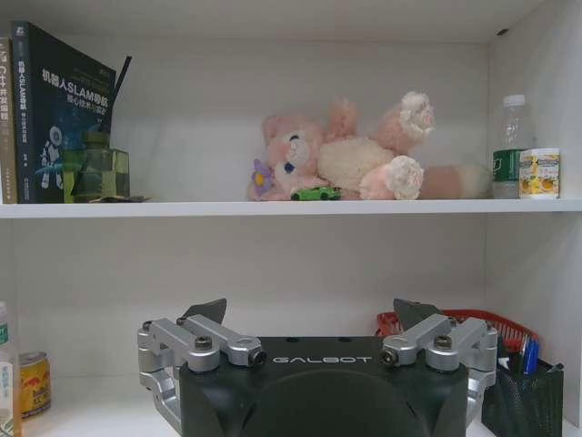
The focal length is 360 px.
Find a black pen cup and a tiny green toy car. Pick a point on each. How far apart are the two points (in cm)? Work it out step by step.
Black pen cup: at (523, 391), depth ≈ 48.8 cm
Tiny green toy car: at (318, 193), depth ≈ 55.5 cm
Gap across the image ≈ 39.3 cm
Depth gap = 55.5 - 48.8 = 6.7 cm
Distance = sqrt(gap across the image^2 + depth gap^2) = sqrt(39.3^2 + 6.7^2) = 39.9 cm
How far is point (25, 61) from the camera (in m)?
0.501
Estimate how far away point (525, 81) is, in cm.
63.2
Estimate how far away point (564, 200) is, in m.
0.512
